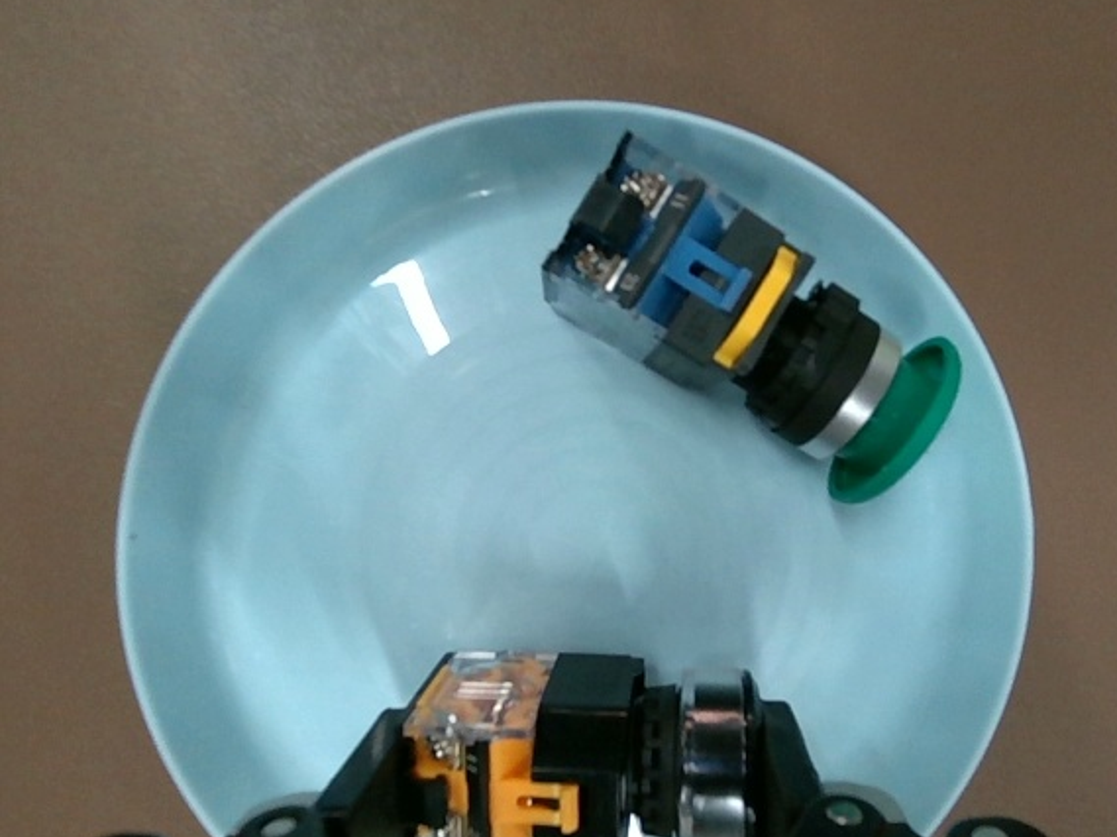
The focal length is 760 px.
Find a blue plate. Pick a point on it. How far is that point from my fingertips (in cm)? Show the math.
Where the fingertips would meet: at (586, 736), depth ≈ 16.4 cm
Blue plate: at (389, 468), depth ≈ 16.8 cm
Ahead = object depth - fingertip depth = 16.8 - 16.4 = 0.4 cm
Right of the fingertips ≈ -4.4 cm
Down from the fingertips ≈ -5.8 cm
Distance = sqrt(ahead^2 + right^2 + down^2) = sqrt(0.4^2 + (-4.4)^2 + (-5.8)^2) = 7.3 cm
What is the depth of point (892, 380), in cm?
14.8
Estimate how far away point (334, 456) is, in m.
0.167
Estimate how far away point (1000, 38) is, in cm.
17.3
